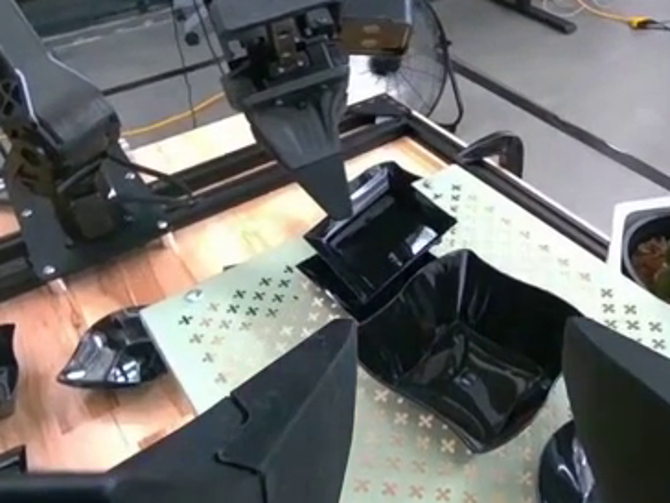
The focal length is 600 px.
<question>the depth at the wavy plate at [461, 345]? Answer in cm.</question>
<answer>about 29 cm</answer>
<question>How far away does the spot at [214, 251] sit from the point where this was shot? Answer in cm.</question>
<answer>about 61 cm</answer>
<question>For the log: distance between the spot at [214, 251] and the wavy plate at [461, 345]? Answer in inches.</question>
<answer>about 15 in</answer>
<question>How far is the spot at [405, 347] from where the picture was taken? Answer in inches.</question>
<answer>about 11 in</answer>
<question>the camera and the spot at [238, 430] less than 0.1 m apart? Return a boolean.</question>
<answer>true</answer>
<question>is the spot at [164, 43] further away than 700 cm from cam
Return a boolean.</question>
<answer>false</answer>
